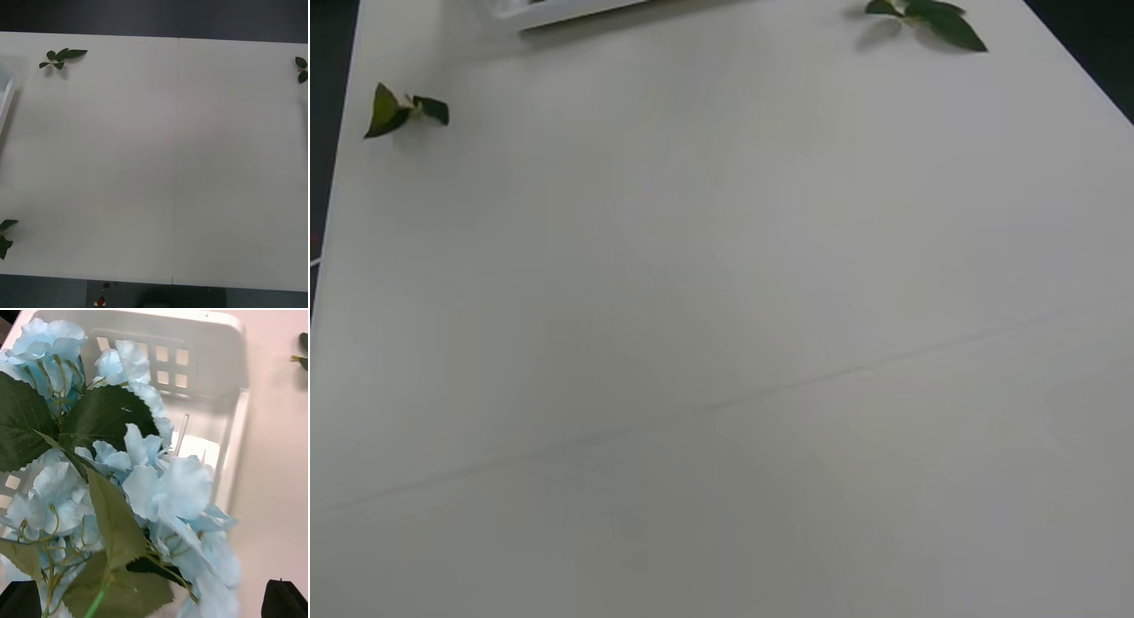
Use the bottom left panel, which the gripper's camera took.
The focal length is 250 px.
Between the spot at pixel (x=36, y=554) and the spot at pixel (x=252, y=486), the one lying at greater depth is the spot at pixel (x=252, y=486).
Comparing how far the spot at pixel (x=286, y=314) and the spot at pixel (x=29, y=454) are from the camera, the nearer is the spot at pixel (x=29, y=454).
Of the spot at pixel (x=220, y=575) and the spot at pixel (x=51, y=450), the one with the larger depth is the spot at pixel (x=51, y=450).
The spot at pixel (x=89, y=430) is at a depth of 22 centimetres.
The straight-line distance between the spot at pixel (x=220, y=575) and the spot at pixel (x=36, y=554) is 15 centimetres.
